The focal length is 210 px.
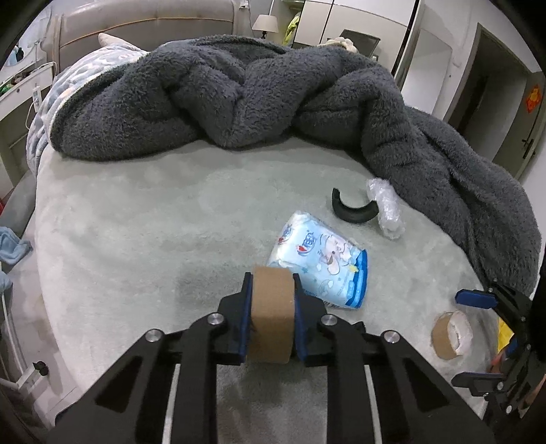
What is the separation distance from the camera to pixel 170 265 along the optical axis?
0.14 metres

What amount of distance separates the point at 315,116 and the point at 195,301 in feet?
0.87

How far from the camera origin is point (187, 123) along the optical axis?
8.92 inches

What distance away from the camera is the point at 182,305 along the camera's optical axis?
122mm

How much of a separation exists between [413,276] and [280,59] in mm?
302

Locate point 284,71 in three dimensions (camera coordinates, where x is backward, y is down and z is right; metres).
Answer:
(-0.207, -0.191, 0.016)

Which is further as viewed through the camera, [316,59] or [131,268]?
[316,59]

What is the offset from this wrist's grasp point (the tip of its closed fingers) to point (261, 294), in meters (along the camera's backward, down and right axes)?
(0.034, -0.002, -0.004)

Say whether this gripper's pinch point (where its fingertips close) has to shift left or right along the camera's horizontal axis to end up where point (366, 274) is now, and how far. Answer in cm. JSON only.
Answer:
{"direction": "right", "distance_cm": 7.2}

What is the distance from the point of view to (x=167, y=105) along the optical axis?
0.616 feet

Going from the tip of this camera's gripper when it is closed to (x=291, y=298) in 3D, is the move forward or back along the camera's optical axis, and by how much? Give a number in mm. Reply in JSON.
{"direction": "back", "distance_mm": 35}

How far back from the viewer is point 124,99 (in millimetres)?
151

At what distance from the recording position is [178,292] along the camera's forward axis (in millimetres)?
126

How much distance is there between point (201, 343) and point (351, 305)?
106mm

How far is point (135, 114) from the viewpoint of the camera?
0.552ft

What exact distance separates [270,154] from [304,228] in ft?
0.47

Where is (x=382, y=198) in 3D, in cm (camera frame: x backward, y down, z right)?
(-19.6, -2.8, 11.7)

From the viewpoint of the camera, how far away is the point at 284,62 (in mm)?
209

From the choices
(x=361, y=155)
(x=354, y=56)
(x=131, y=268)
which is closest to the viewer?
(x=131, y=268)

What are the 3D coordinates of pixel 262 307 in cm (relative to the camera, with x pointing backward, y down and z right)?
(-9.0, 3.7, -0.4)

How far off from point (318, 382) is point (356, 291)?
0.07 m

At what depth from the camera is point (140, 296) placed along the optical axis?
0.12 m

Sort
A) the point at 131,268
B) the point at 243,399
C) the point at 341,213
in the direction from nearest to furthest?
1. the point at 243,399
2. the point at 131,268
3. the point at 341,213

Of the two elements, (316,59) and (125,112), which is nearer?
(125,112)

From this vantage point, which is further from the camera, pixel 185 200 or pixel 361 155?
pixel 361 155

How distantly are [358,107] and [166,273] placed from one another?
281mm

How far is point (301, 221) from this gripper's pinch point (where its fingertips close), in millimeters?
50
